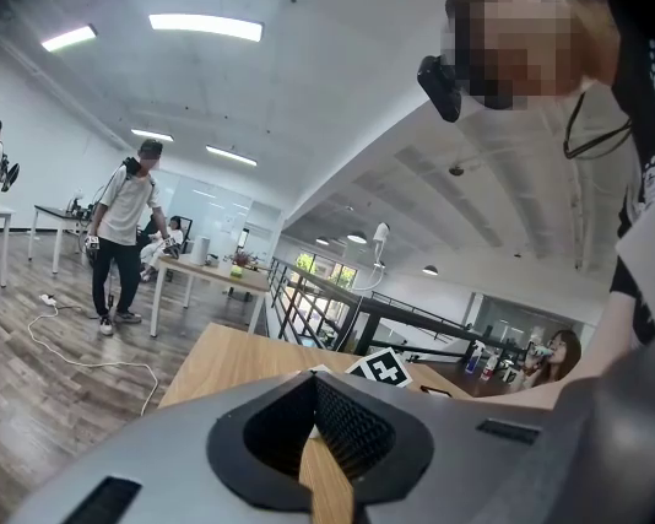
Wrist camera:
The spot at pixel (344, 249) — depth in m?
6.38 m
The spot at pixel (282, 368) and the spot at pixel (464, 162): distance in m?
3.24 m
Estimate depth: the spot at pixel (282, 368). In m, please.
0.49 m
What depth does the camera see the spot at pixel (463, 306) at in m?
4.61 m
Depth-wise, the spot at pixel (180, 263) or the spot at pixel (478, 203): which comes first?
the spot at pixel (180, 263)
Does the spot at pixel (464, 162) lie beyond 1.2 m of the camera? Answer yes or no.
yes
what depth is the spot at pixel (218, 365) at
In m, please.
0.39 m
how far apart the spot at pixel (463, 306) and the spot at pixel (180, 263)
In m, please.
6.21 m
